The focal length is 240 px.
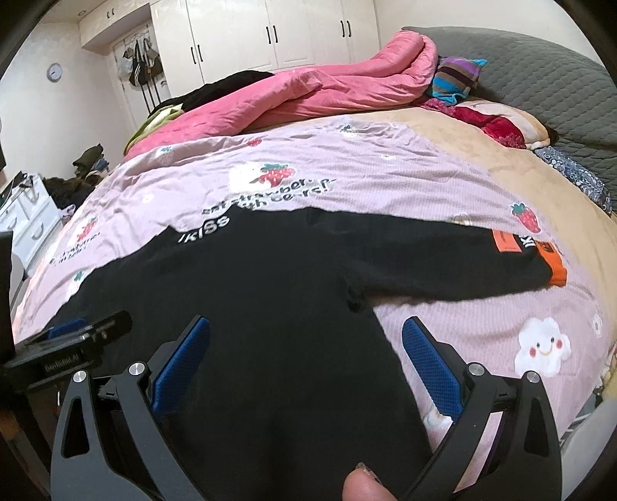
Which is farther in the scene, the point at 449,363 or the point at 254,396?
the point at 254,396

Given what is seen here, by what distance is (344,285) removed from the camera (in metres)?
0.24

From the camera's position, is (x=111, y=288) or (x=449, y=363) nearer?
(x=449, y=363)

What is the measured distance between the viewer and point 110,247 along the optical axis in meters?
0.38

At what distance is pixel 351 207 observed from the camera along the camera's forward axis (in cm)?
35.5

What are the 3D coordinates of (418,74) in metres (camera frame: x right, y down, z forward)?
(0.592, -0.944, 0.880)

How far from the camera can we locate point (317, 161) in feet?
1.60

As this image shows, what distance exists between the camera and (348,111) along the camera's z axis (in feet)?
2.78

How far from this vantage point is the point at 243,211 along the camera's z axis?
0.37m

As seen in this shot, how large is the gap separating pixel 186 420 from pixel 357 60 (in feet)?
10.00

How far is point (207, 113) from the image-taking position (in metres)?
0.71

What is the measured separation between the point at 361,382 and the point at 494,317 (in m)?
0.15

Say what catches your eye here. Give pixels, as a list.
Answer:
- orange cuff [553,265]

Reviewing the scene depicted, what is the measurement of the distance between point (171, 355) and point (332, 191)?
0.36 m

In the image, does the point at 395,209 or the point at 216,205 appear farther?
the point at 216,205

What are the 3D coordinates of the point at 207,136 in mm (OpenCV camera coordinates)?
(-338, -396, 680)

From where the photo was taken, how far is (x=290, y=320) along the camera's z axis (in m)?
0.23

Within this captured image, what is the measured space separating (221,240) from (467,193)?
412mm
